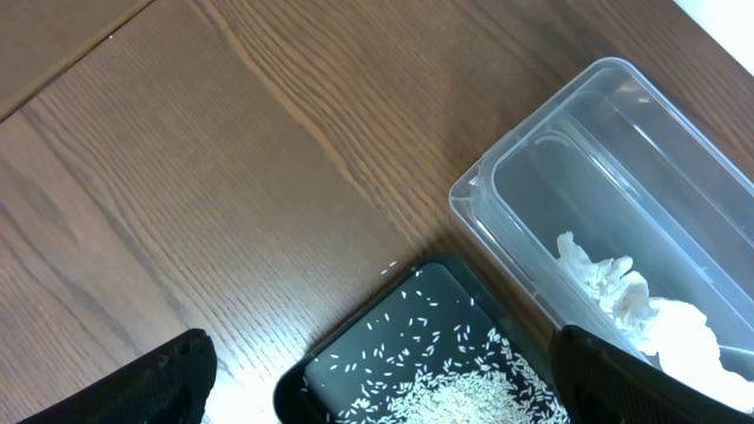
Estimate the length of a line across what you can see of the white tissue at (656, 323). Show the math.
Real span ≈ 4.9 cm
Opposite edges: (636, 347), (676, 300)
Apparent span = √((676 − 636)² + (347 − 300)²) = 62 px
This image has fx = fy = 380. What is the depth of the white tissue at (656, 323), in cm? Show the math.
Depth = focal length × real span ÷ apparent span = 380 × 4.9 ÷ 62 = 30.0 cm
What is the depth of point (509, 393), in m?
0.33
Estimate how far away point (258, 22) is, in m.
0.38
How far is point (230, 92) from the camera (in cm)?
36.9
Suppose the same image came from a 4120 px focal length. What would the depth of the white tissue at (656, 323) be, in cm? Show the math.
Depth = focal length × real span ÷ apparent span = 4120 × 4.9 ÷ 62 = 325.6 cm
